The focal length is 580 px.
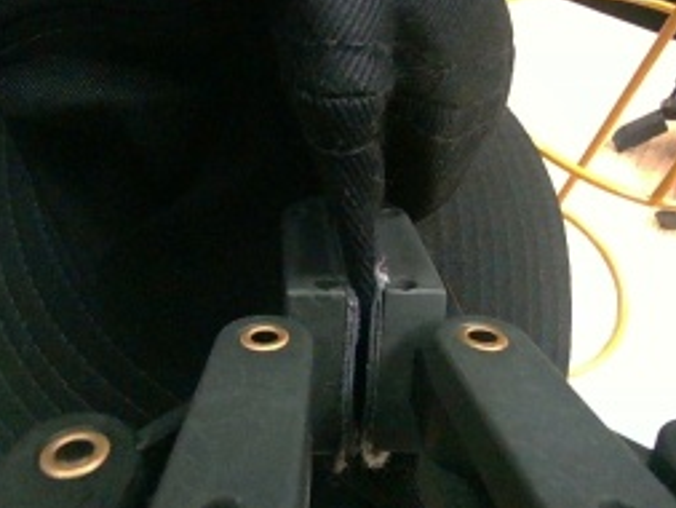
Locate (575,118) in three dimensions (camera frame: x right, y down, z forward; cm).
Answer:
(20.7, -11.9, 52.3)

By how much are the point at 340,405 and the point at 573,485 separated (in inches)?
1.50

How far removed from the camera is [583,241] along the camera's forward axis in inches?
17.61

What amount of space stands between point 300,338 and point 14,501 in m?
0.036

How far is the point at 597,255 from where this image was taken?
0.441m

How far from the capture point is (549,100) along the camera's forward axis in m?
0.535

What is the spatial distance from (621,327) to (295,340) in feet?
1.262

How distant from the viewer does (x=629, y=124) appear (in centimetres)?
50.3

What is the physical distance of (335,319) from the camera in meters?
0.084

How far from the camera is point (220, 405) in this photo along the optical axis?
6.2cm

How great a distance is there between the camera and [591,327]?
16.02 inches

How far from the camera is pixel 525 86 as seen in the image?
0.541 m

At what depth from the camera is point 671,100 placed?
0.478 meters

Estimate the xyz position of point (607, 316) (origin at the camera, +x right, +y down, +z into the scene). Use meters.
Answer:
(0.182, 0.042, 0.413)

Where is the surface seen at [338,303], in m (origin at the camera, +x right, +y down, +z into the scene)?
(0.000, 0.007, 0.083)

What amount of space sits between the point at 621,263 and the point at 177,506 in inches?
17.58

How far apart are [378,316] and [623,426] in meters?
0.342
